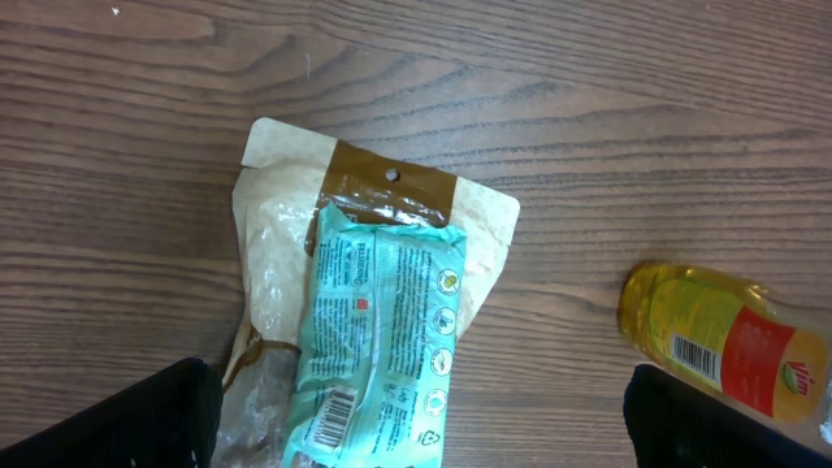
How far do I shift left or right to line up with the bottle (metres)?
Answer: Right by 0.152 meters
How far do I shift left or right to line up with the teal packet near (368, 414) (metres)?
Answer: Left by 0.022 meters
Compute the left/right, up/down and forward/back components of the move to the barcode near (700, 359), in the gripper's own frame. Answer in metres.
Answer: Right by 0.151 meters, then down by 0.085 meters, then forward by 0.101 meters
